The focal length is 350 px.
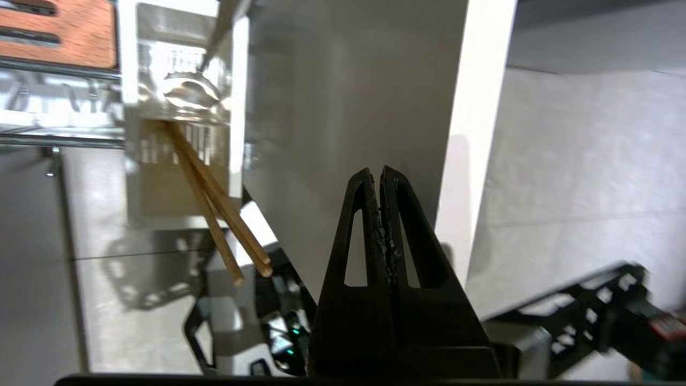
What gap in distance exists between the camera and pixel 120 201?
0.79m

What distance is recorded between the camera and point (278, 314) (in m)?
0.83

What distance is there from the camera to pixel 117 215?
0.81 metres

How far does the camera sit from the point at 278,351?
2.776 ft
